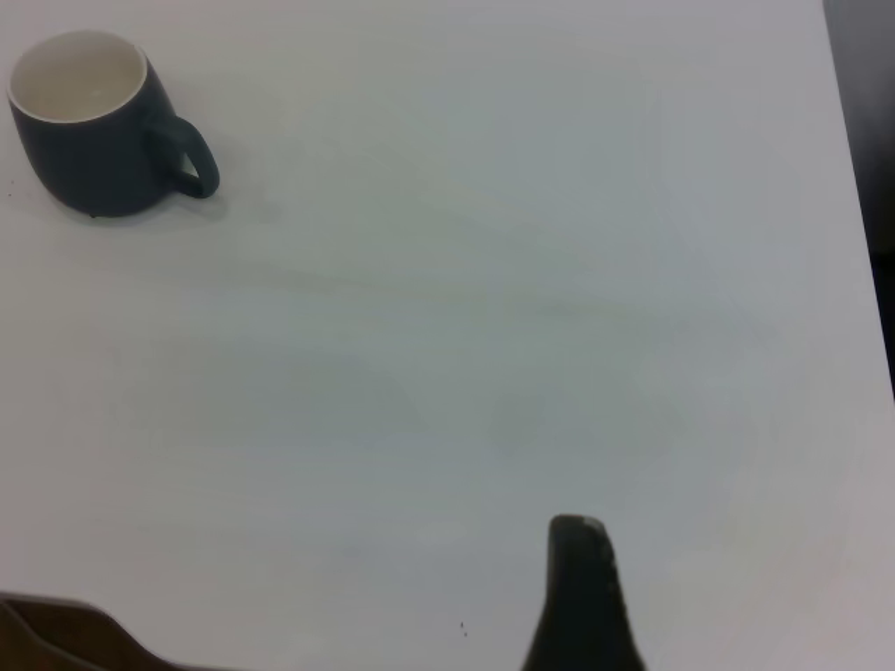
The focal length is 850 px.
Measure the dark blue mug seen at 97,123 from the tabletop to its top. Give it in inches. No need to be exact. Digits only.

4

